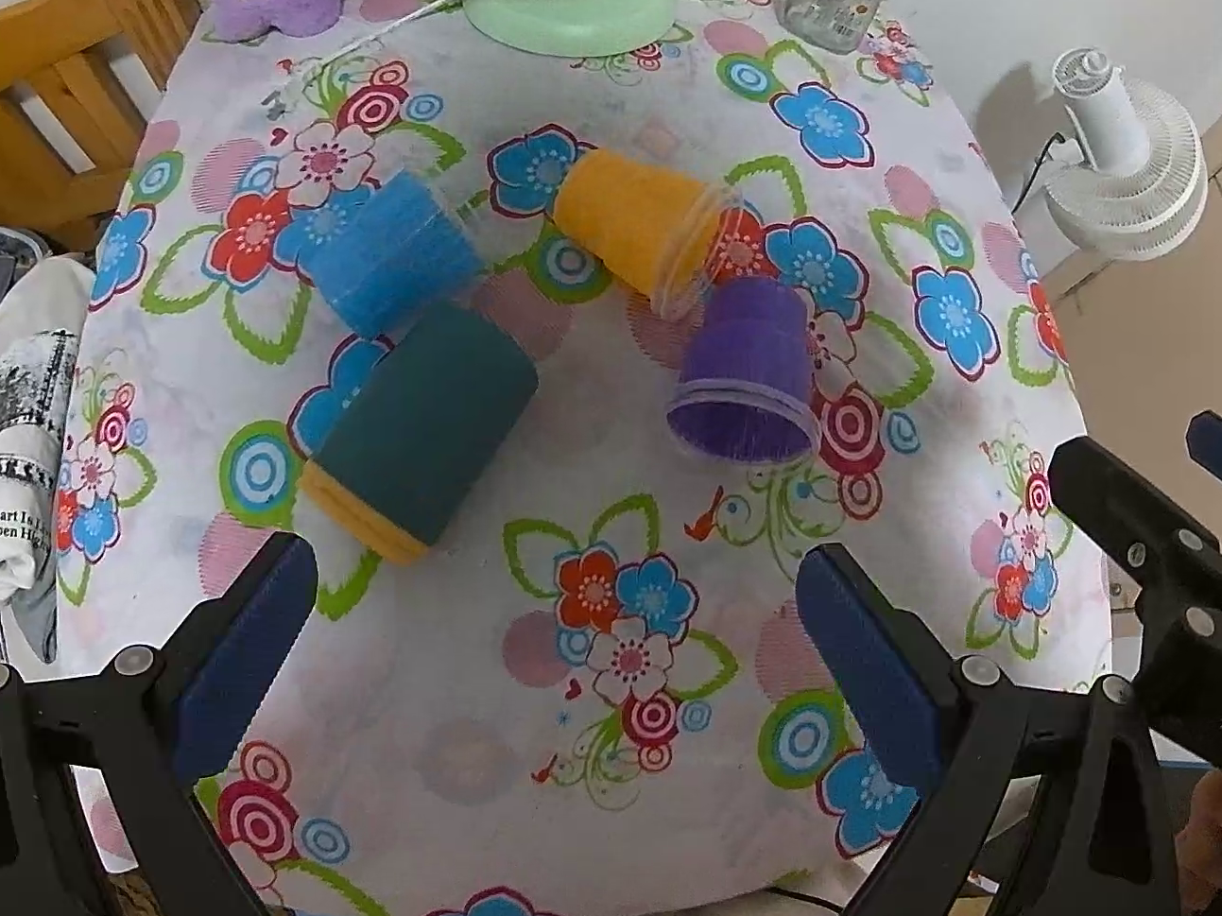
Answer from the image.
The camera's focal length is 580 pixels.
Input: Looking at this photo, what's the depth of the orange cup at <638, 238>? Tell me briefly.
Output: Around 10.6 inches.
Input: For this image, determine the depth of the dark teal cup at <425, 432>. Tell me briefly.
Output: Maybe 9.3 inches.
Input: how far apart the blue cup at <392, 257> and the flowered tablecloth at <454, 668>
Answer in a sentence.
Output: It comes to 7.8 inches.
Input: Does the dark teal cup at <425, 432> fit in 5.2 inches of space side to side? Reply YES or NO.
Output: YES
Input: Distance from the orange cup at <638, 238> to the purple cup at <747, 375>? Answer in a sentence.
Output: My estimate is 3.3 inches.
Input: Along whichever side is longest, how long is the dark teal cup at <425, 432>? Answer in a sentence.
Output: My estimate is 4.3 inches.
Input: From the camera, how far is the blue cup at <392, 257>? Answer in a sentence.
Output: I'd say 10.2 inches.
